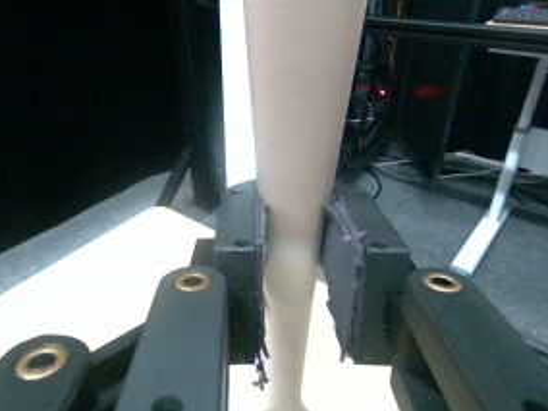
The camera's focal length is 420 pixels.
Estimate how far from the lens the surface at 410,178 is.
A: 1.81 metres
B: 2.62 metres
A: 1.81 metres
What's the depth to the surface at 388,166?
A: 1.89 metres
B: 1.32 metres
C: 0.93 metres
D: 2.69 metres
A: 1.89 metres
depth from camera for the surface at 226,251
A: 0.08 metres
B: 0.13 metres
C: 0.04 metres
A: 0.08 metres
